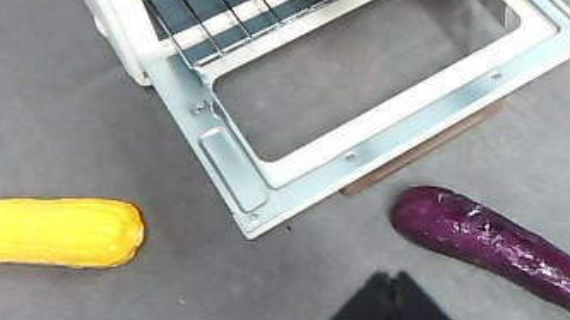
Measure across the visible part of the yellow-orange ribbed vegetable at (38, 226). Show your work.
Actual size ~ 4.1 cm
Endpoints: (38, 199), (38, 262)
Apparent size = 262 - 199 = 63 px
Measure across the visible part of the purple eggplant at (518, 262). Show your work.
Actual size ~ 3.4 cm
Endpoints: (510, 280), (532, 232)
Apparent size = sqrt((532 - 510)**2 + (280 - 232)**2) = 53 px
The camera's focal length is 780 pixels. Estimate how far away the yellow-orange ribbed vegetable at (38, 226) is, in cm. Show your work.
Distance from the camera = focal length * actual size / apparent size = 780 * 4.1 / 63 = 50.8 cm
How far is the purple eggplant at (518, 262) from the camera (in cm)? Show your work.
Distance from the camera = focal length * actual size / apparent size = 780 * 3.4 / 53 = 50.0 cm
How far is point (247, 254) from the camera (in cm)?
53.2
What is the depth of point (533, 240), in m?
0.492
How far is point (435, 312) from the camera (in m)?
0.113
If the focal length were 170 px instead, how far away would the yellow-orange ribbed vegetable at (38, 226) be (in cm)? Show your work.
Distance from the camera = focal length * actual size / apparent size = 170 * 4.1 / 63 = 11.1 cm
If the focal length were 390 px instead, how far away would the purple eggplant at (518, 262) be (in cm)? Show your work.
Distance from the camera = focal length * actual size / apparent size = 390 * 3.4 / 53 = 25.0 cm
